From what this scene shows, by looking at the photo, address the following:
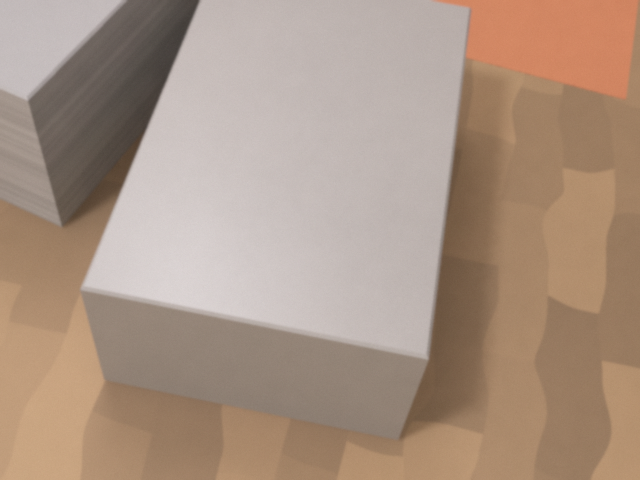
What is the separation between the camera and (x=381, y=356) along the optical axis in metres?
0.21

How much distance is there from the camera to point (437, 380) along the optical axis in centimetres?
25.9

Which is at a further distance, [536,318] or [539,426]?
[536,318]

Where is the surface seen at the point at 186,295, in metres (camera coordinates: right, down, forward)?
(-0.032, 0.013, 0.211)

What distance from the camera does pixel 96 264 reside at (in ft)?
0.70

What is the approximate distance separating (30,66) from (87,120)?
30 mm

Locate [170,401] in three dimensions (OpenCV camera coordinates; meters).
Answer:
(-0.043, 0.046, 0.248)

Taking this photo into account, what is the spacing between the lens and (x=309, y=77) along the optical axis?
258 millimetres

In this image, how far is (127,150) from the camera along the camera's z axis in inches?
11.85

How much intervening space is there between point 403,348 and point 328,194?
0.05 meters

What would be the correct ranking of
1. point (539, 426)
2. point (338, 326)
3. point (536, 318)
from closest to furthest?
point (338, 326) < point (539, 426) < point (536, 318)

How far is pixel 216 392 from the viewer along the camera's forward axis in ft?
0.80

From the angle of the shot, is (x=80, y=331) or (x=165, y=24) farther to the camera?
(x=165, y=24)

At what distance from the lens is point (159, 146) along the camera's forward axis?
0.24 metres

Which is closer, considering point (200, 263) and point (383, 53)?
point (200, 263)

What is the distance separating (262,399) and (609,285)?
0.400ft

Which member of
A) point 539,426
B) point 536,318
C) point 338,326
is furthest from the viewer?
point 536,318

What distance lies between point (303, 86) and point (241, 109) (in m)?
0.02

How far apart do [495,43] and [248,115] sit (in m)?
0.14

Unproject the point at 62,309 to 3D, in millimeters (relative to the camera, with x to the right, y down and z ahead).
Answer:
(-78, 21, 263)

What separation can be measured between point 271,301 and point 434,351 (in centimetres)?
7.3

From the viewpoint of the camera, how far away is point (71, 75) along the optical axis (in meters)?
0.25

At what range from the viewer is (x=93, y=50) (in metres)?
0.25
